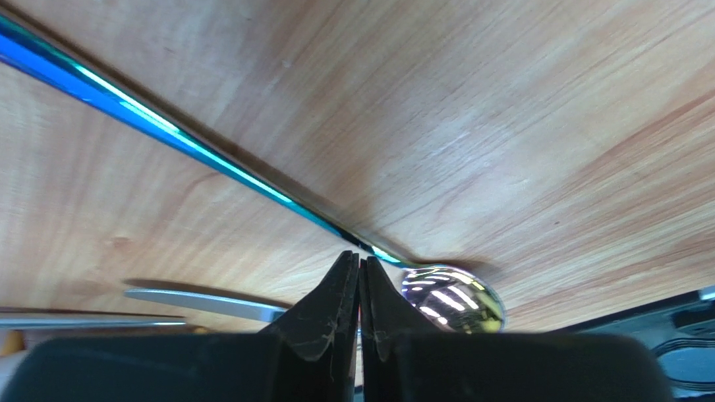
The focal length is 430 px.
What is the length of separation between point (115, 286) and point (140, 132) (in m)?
0.103

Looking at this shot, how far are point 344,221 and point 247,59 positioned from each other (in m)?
0.068

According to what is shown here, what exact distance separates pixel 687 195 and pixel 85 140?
0.177 meters

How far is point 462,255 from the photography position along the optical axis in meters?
0.167

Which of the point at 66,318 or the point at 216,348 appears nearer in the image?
the point at 216,348

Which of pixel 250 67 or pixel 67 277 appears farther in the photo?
pixel 67 277

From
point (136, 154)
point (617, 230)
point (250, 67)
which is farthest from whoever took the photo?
point (617, 230)

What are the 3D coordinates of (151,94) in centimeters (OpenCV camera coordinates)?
(-4.3, -2.2, 9.0)

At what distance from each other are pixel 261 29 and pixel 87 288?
151 millimetres

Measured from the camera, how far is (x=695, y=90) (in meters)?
0.097

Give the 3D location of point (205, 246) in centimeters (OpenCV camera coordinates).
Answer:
(-5.3, 1.6, 14.9)

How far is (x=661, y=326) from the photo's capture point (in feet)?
0.872

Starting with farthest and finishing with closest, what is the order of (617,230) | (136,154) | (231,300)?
(231,300) > (617,230) > (136,154)

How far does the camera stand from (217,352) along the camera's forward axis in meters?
0.033

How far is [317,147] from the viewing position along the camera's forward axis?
0.352 feet

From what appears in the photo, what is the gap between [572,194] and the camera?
133 mm

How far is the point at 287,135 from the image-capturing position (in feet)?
0.337

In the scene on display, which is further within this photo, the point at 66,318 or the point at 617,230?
the point at 66,318

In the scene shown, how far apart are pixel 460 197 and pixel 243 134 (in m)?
0.067

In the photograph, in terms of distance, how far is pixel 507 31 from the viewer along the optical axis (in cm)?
8.1

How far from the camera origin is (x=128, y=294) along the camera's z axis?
172mm

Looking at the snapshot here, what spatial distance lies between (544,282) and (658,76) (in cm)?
12.8

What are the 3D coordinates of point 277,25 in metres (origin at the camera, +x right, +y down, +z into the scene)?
(-0.014, -0.032, 0.078)
